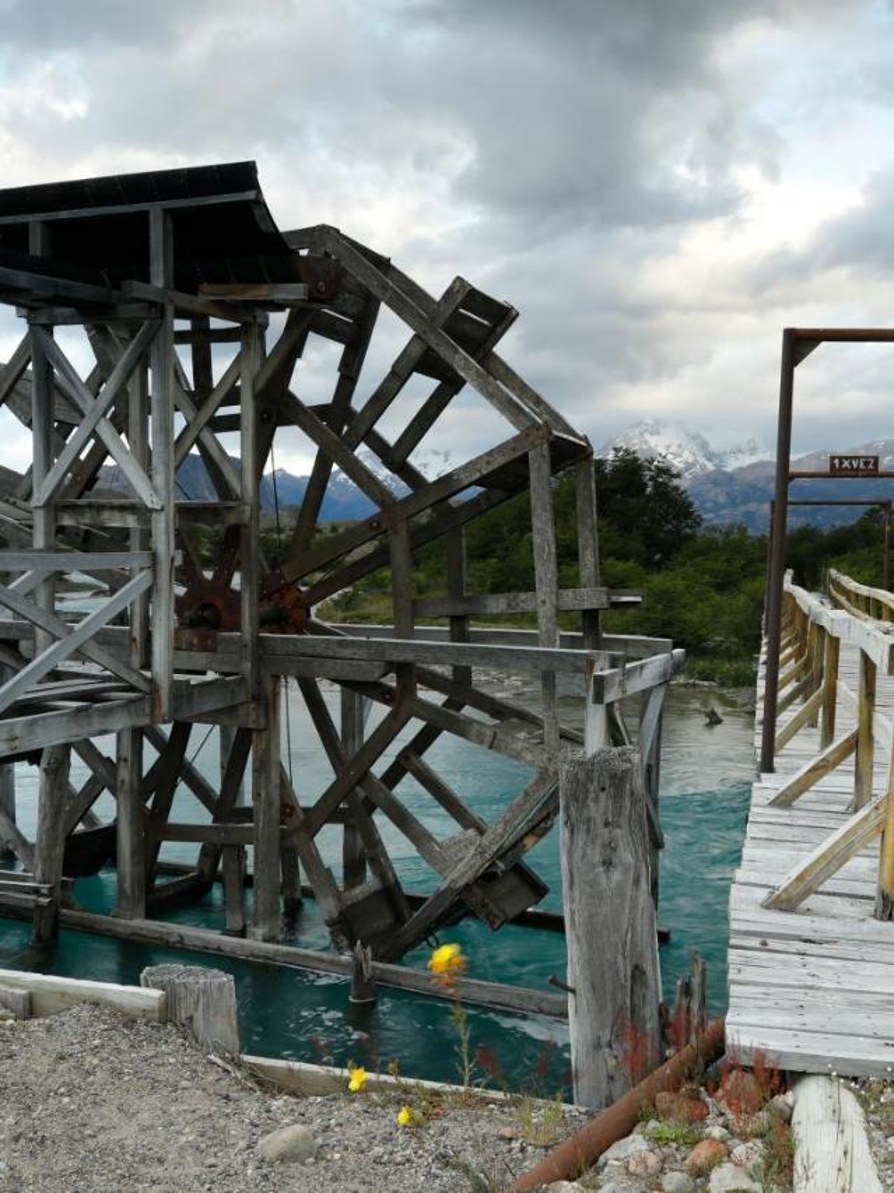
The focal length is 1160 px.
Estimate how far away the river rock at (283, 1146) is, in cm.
350.4
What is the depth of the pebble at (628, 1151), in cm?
330.5
